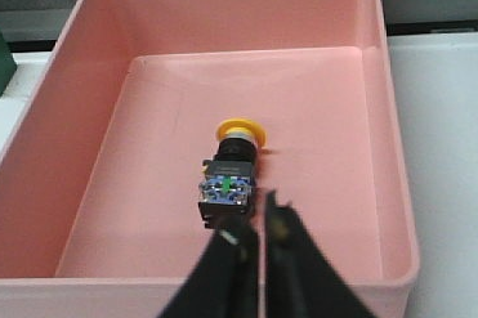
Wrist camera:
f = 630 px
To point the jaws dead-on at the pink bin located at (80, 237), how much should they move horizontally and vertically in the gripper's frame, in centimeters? It's 12.4 centimeters to the left and 18.9 centimeters down in the gripper's frame.
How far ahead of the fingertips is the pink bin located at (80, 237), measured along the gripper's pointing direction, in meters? Something like 0.289 meters.
